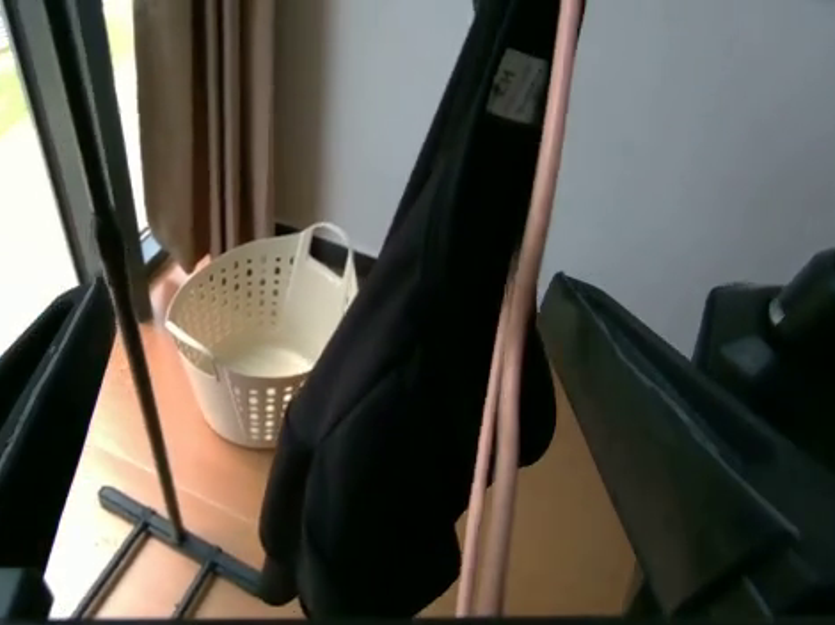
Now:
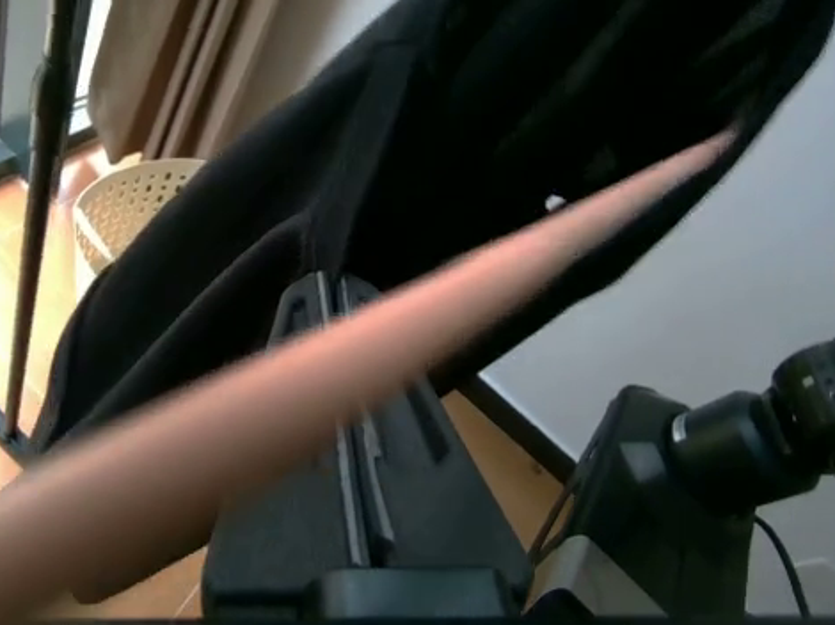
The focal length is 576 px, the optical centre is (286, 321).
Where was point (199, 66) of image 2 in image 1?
[229, 163]
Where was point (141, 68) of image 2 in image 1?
[182, 185]
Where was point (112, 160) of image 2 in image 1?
[188, 270]
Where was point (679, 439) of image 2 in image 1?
[779, 320]
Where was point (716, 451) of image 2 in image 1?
[817, 315]
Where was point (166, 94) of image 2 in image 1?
[210, 198]
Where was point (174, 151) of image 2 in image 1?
[235, 242]
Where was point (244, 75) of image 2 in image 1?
[268, 154]
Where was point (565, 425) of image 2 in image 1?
hidden
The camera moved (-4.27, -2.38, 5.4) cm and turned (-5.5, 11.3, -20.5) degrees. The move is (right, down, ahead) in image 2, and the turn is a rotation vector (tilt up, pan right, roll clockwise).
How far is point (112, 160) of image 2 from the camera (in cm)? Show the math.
Match in image 1: (188, 270)
Lens distortion: small
Corrected for the turn = (188, 270) rotated by (5.5, -11.3, 20.5) degrees = (102, 156)
Parallax in x = 102 − 112 = -10 px
Pixels from centre = 102 − 286 = -184 px
Depth = (focal length × move right − pixels from centre × move ahead) ÷ parallax = (576 × (-4.27) − (-184) × 5.4) ÷ (-10) = (-2459.52 − (-993.6)) ÷ (-10) = -1465.92 ÷ (-10) = 146.6 cm
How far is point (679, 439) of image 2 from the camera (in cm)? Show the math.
Match in image 1: (779, 320)
Lens distortion: too large to triangulate
Estimated depth ≈ 47.5 cm
